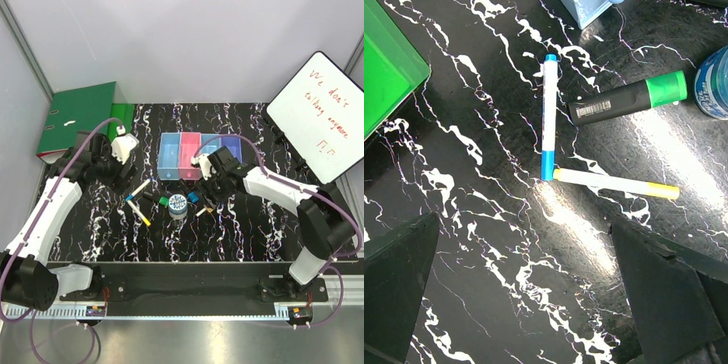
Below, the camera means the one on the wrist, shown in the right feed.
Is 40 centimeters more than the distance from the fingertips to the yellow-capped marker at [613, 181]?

yes

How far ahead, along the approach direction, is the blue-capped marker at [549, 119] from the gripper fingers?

15.9 centimeters

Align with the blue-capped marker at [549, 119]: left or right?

right

